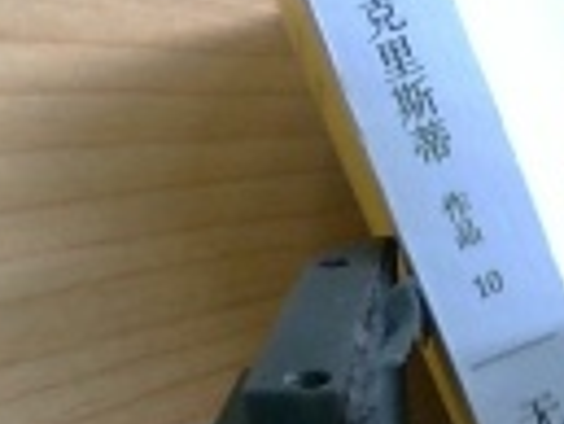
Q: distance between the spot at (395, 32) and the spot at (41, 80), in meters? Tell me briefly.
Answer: Around 0.10 m.
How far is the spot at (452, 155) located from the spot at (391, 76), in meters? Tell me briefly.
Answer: They're about 0.01 m apart.
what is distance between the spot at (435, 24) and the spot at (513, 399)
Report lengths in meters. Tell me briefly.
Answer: I get 0.04 m.
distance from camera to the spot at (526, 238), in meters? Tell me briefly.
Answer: It's 0.09 m away.
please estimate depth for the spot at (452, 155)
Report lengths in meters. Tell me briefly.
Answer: About 0.09 m from the camera.
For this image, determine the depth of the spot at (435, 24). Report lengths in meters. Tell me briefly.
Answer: Roughly 0.09 m.
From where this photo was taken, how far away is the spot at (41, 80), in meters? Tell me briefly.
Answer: Roughly 0.17 m.
